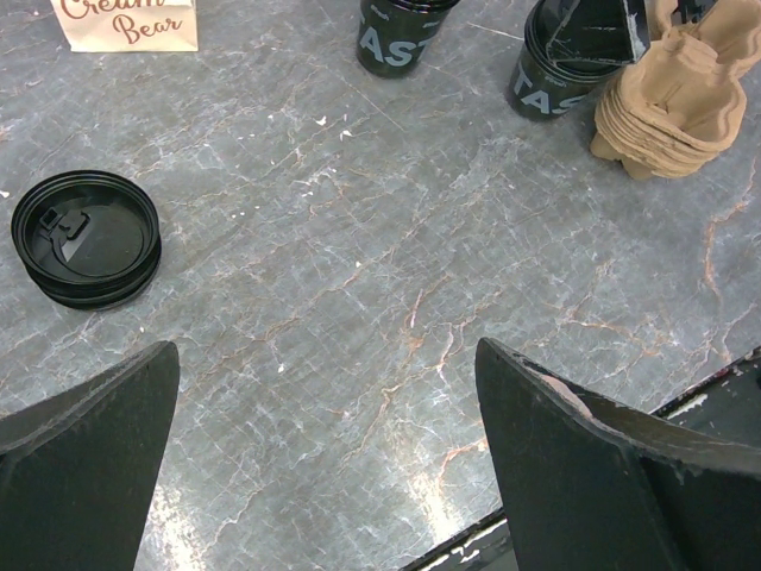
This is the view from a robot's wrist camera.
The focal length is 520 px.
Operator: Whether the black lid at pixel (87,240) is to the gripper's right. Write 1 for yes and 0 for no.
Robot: 0
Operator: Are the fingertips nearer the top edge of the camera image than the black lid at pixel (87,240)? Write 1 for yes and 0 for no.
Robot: 0.
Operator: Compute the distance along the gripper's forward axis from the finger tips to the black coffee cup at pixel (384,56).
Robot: 0.372 m.
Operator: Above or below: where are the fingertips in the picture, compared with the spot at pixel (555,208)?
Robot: Below.
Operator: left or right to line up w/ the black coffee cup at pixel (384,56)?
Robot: Right.
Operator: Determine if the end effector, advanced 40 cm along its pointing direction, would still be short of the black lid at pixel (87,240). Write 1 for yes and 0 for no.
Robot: 0
